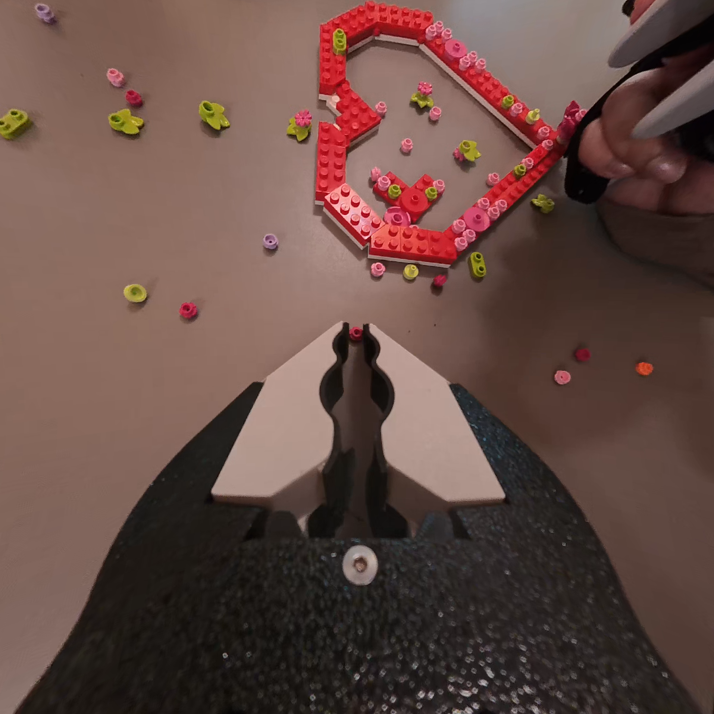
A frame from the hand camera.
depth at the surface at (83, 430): 12.4 cm
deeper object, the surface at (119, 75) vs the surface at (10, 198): the surface at (119, 75)
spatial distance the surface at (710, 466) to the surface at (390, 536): 19.3 cm
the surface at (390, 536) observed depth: 13.5 cm
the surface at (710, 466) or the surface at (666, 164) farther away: the surface at (710, 466)
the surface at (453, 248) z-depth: 16.4 cm
